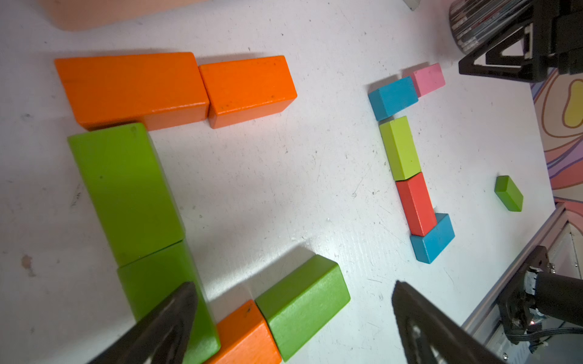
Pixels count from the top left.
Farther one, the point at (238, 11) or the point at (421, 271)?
the point at (421, 271)
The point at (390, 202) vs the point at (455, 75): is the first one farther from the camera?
no
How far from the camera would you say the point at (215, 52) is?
roughly 14.6 cm
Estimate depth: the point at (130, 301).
roughly 9.4 cm
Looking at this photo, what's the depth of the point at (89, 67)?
roughly 9.3 cm
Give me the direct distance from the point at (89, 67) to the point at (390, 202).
roughly 24.4 cm
